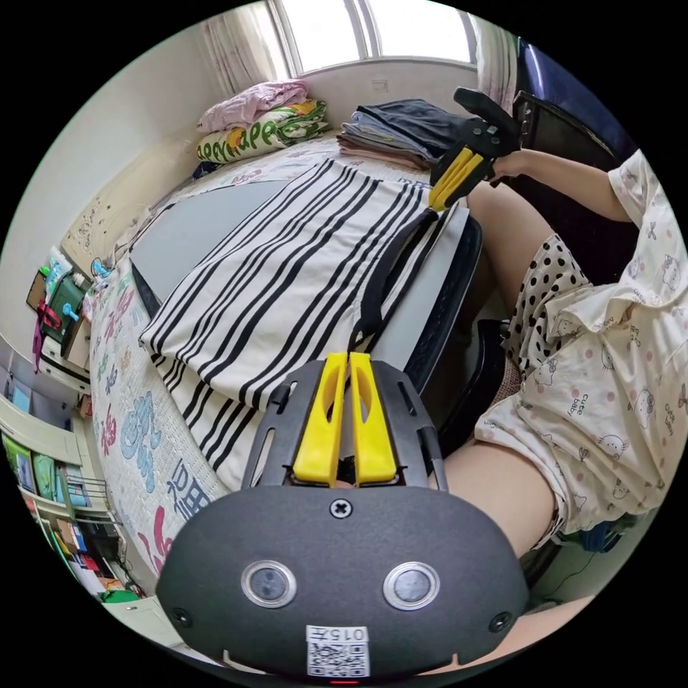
How much extra distance from the camera does the spot at pixel x=368, y=208 have compared with the spot at pixel x=386, y=302 (centimetres)?
10

Give me the range from the camera to the spot at pixel x=221, y=221. (Unit: centimetres)
48

Could you check which is nearer to the camera, the spot at pixel x=504, y=335 or the spot at pixel x=181, y=364?
spot at pixel x=181, y=364

how far behind the spot at pixel x=501, y=457, depth-wise, is the spot at pixel x=183, y=356 (centimetres)?
6

What is the direct line distance between the spot at pixel x=386, y=302 and the spot at pixel x=221, y=221 (centimetres)?
60

